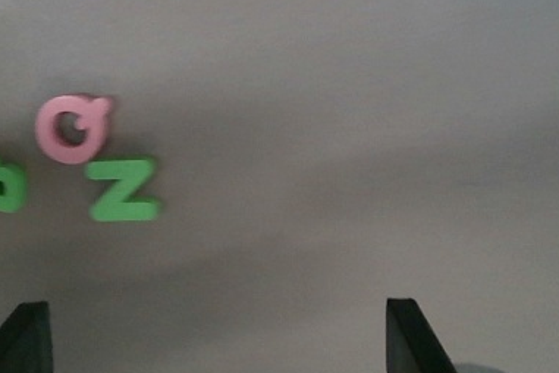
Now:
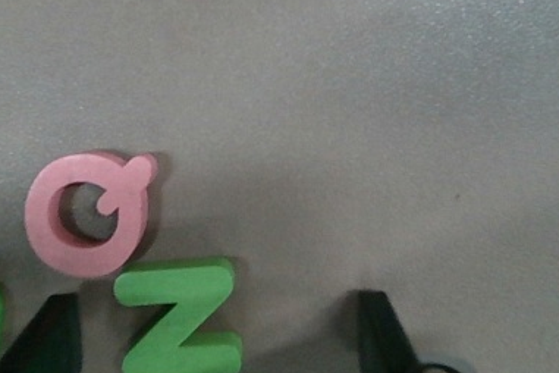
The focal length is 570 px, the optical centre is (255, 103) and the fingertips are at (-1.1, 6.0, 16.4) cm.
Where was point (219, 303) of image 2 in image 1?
[144, 180]
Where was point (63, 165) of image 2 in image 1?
[57, 101]
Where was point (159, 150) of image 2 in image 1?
[115, 94]
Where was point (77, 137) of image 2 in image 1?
[65, 85]
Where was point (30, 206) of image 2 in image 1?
[37, 124]
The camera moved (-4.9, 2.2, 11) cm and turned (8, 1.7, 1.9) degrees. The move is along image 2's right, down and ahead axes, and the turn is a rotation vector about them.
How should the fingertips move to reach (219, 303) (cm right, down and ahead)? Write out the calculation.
Match in image 1: (144, 180)
Lens distortion: small
Corrected for the turn = (144, 180) rotated by (-8, -1.7, -1.9) degrees = (127, 268)
Parallax in x = 127 - 219 = -92 px
Pixels from centre = 127 - 255 = -128 px
Depth = (focal length × move right - pixels from centre × move ahead) / parallax = (570 × (-4.9) - (-128) × 11) / (-92) = (-2793 - (-1408)) / (-92) = -1385 / (-92) = 15.1 cm
Right of the camera = (x - centre x) × depth / focal length = (219 - 255) × 15.1 / 570 = -1.0 cm
Down from the camera = (y - centre y) × depth / focal length = (303 - 103) × 15.1 / 570 = 5.3 cm
Offset = (right, down, depth) - fingertips = (-1.0, 5.3, 15.1) - (-1.1, 6.0, 16.4) = (0.1, -0.7, -1.3) cm
Would closing now pinch that exact spot? yes
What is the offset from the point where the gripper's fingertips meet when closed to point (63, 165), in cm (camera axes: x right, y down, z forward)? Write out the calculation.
Match in image 1: (57, 101)
Lens distortion: small
Corrected for the turn = (57, 101) rotated by (-8, -1.7, -1.9) degrees = (37, 189)
Parallax in x = 37 - 63 = -26 px
Pixels from centre = 37 - 255 = -218 px
Depth = (focal length × move right - pixels from centre × move ahead) / parallax = (570 × (-4.9) - (-218) × 11) / (-26) = (-2793 - (-2398)) / (-26) = -395 / (-26) = 15.2 cm
Right of the camera = (x - centre x) × depth / focal length = (63 - 255) × 15.2 / 570 = -5.1 cm
Down from the camera = (y - centre y) × depth / focal length = (165 - 103) × 15.2 / 570 = 1.7 cm
Offset = (right, down, depth) - fingertips = (-5.1, 1.7, 15.2) - (-1.1, 6.0, 16.4) = (-4.0, -4.3, -1.2) cm
Would closing now pinch that exact spot? no
